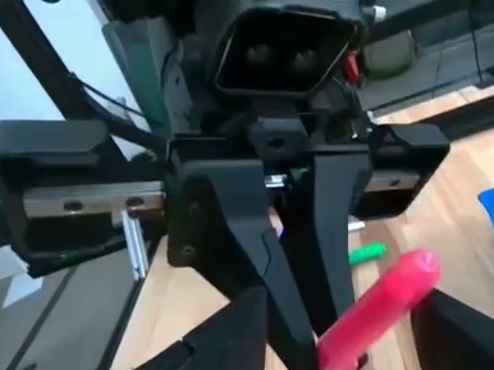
Prompt: How far is the marker from my fingertips in mm? Roughly is fine.
Response: The fingertips are 12mm from the marker.

